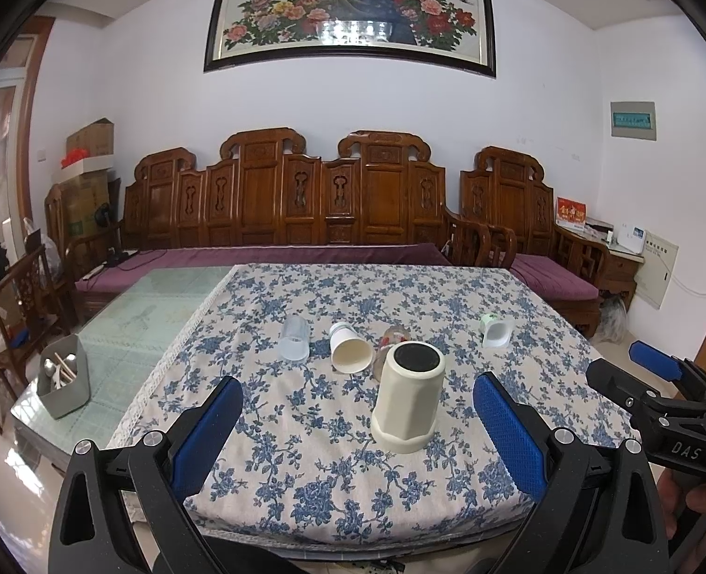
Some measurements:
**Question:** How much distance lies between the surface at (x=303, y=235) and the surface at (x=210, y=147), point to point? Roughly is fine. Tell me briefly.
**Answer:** About 84 centimeters apart.

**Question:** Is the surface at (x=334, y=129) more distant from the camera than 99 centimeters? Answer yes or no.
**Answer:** Yes

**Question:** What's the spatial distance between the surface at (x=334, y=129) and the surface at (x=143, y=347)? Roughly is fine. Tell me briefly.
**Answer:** 144 centimeters or so.

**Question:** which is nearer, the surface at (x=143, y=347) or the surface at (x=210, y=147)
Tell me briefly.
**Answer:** Looks like the surface at (x=143, y=347).

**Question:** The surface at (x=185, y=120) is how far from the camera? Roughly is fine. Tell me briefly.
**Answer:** Close to 137 centimeters.

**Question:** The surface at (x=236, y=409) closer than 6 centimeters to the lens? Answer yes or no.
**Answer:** No

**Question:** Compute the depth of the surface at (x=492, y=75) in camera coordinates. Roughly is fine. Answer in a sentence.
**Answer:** It's 127 centimeters away.

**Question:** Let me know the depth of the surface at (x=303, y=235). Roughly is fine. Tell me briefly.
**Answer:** 155 centimeters from the camera.

